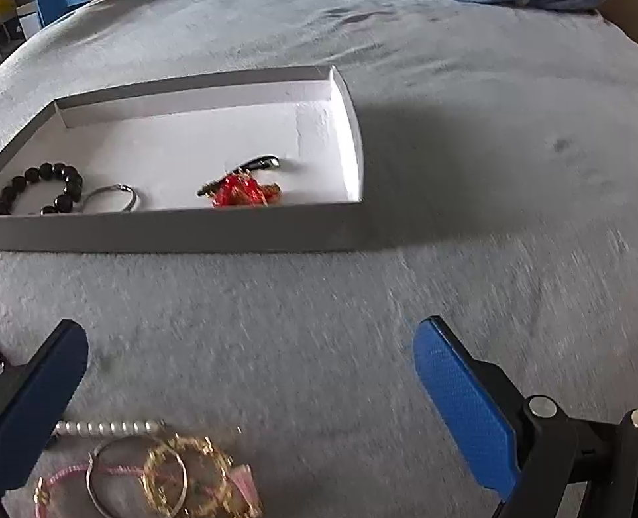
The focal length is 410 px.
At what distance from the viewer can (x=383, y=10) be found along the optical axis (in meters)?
0.619

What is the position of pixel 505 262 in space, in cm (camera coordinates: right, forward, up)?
(11.3, 22.9, -0.5)

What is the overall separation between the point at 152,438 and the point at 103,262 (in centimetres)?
12.3

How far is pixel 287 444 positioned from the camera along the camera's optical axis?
0.530 ft

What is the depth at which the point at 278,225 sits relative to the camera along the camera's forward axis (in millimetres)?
218

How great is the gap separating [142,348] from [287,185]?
146mm

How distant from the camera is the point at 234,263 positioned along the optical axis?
0.230 m

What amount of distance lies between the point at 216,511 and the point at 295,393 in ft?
0.210

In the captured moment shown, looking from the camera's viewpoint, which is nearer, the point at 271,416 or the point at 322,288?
the point at 271,416

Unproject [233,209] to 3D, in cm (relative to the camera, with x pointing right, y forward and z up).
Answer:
(-4.4, 20.8, 2.6)

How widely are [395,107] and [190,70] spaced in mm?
259

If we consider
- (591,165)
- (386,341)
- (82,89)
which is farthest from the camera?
(82,89)

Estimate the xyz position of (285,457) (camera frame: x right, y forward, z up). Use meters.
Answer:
(-0.011, 0.158, -0.084)

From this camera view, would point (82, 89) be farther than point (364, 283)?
Yes

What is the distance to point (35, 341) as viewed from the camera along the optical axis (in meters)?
0.188

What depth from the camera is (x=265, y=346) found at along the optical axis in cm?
19.5

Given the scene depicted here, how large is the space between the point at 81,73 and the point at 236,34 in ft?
0.789

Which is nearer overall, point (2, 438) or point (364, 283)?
point (2, 438)

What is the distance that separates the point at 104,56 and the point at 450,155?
531 mm

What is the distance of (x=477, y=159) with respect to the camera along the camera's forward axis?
0.301 m

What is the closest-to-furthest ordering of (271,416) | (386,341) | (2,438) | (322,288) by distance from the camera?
(2,438) → (271,416) → (386,341) → (322,288)

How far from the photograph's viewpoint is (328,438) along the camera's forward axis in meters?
0.163

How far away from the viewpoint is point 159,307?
0.209 metres
